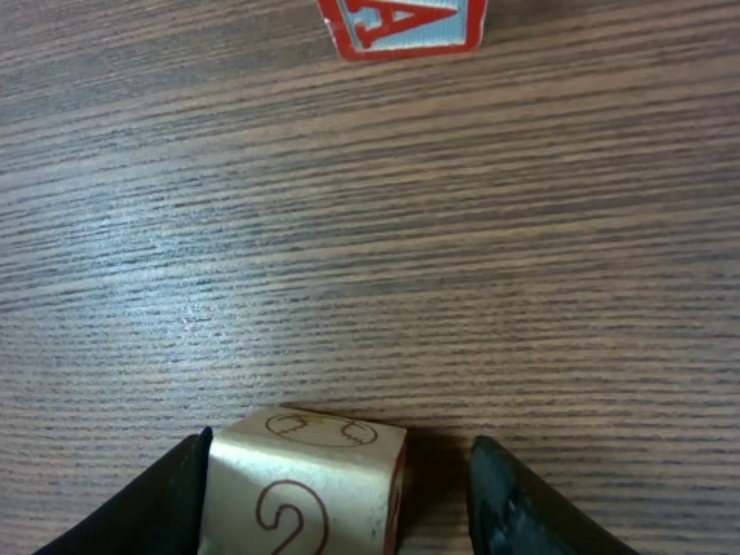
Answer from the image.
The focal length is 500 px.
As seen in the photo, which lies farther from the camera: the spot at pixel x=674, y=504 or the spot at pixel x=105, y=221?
spot at pixel x=105, y=221
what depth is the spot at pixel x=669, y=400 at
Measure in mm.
97
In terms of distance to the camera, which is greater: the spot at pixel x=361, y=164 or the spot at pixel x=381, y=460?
spot at pixel x=361, y=164
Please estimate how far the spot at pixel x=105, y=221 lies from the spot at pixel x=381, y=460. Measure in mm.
88
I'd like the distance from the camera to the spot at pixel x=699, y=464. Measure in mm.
96
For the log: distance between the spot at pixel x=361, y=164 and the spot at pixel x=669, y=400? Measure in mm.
77
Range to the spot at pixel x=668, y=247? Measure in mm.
99
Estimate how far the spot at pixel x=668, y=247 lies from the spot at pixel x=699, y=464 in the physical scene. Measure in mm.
41
